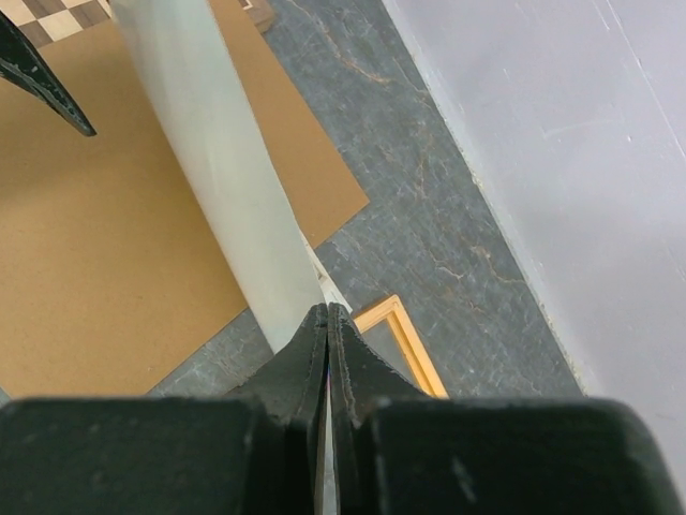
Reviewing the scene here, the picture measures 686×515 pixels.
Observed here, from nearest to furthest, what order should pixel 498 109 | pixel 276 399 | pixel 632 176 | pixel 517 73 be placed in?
pixel 276 399
pixel 632 176
pixel 517 73
pixel 498 109

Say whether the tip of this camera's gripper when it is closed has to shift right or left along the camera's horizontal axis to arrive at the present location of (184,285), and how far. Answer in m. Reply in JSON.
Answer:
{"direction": "left", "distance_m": 0.150}

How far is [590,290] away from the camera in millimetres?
635

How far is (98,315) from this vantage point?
1.331ft

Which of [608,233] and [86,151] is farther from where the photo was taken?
[608,233]

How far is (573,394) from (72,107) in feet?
2.336

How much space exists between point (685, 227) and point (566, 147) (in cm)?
15.6

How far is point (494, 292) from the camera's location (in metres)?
0.644

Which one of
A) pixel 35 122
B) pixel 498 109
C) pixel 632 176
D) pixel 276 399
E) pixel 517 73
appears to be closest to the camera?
pixel 276 399

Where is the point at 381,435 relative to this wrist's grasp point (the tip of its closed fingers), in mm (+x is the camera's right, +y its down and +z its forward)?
(7, -5, -116)

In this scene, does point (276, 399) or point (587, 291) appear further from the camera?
point (587, 291)

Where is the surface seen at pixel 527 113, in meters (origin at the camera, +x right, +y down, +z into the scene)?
(0.233, -0.182, 0.589)

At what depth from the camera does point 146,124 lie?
44.6 cm

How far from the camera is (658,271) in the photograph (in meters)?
0.556

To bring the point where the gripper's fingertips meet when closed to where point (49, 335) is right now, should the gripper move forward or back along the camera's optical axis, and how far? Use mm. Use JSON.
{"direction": "forward", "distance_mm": 237}

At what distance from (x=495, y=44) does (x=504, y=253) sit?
0.910ft

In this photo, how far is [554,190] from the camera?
23.91 inches

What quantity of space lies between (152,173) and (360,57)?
1.069 feet

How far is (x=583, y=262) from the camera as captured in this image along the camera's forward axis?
0.624m

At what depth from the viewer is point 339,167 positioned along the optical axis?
1.831 ft

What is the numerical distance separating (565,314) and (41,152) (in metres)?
0.678

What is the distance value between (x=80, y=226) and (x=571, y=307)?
0.629 meters

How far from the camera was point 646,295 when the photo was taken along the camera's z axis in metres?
0.580

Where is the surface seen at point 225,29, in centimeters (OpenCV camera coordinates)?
(-12.9, -24.9, 50.2)

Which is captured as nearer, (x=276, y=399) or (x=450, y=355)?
(x=276, y=399)

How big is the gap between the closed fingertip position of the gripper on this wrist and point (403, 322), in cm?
41.1

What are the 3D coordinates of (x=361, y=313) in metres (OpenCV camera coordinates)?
(0.022, 0.066, 0.542)
